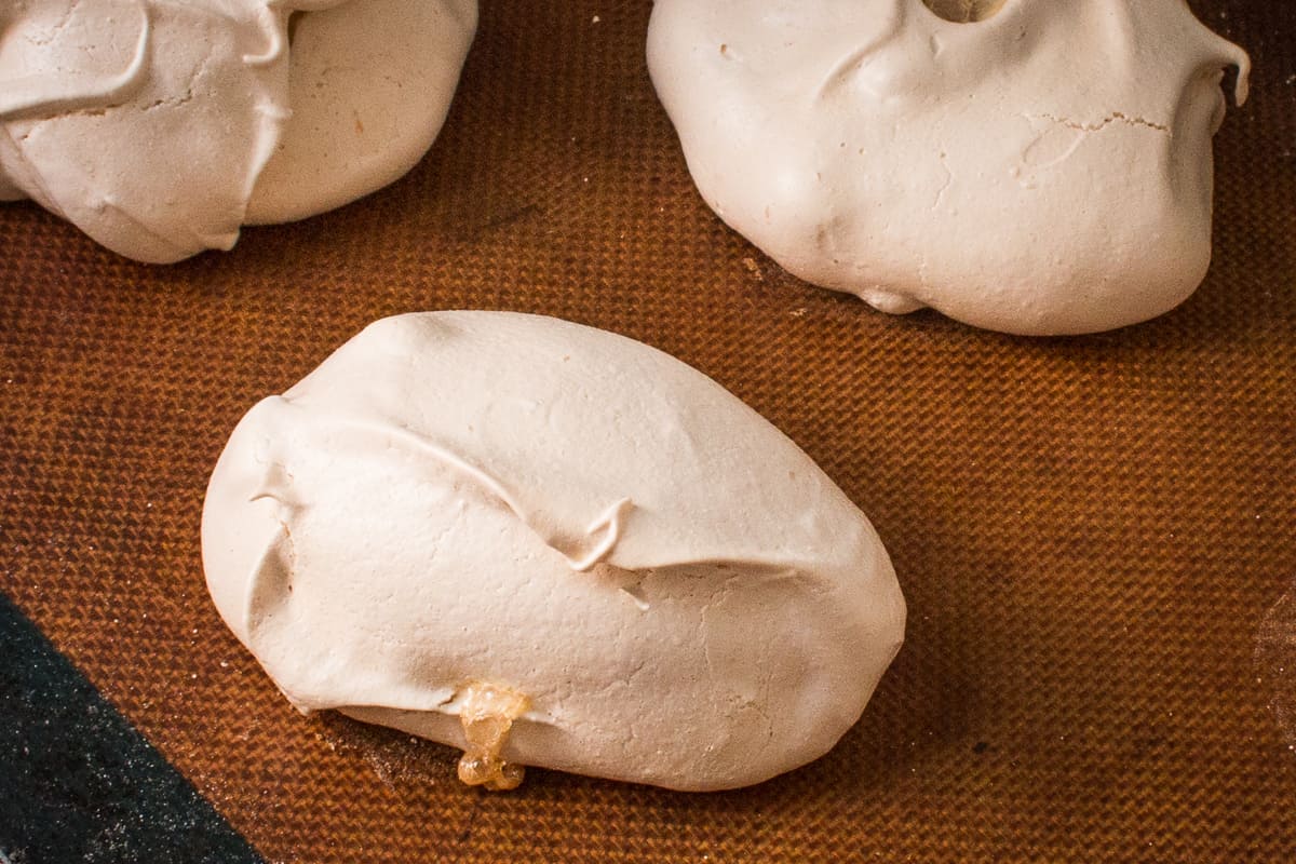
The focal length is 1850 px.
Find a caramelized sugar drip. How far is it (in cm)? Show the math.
Location: (490, 736)
Opposite edges: (488, 787), (490, 684)
Span in pixels = sqrt((490 - 488)**2 + (787 - 684)**2) = 103 px
Physical span ~ 1.4 cm
Depth = focal length * physical span / span in pixels = 1850 * 1.4 / 103 = 25.1 cm
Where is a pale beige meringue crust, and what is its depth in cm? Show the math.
Location: (550, 551)
Opposite edges: (218, 468), (896, 644)
Span in pixels = sqrt((896 - 218)**2 + (644 - 468)**2) = 700 px
Physical span ~ 9.3 cm
Depth = focal length * physical span / span in pixels = 1850 * 9.3 / 700 = 24.6 cm
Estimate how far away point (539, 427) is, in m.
0.245
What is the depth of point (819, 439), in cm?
29.0
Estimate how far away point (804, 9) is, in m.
0.284
